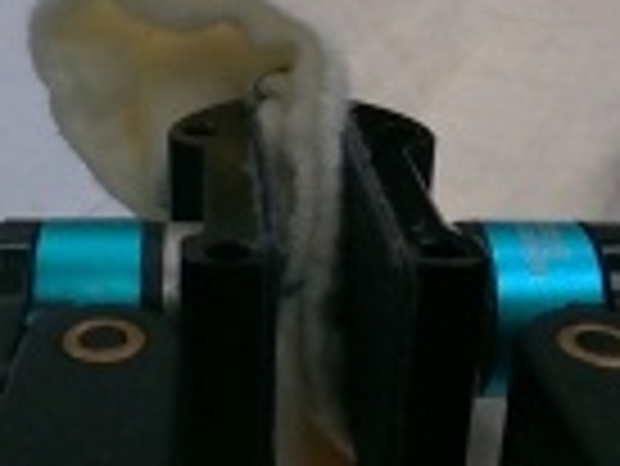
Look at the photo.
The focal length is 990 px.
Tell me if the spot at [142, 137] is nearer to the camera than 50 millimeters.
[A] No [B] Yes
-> [A] No
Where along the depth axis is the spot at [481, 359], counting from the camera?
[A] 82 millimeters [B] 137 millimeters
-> [A] 82 millimeters
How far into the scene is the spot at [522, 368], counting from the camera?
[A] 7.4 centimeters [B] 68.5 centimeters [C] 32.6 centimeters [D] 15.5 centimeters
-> [A] 7.4 centimeters
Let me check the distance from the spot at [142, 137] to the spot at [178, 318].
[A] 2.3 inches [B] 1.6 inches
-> [B] 1.6 inches
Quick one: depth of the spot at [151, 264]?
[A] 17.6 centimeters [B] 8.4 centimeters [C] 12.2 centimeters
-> [B] 8.4 centimeters
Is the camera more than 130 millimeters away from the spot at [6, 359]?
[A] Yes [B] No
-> [B] No
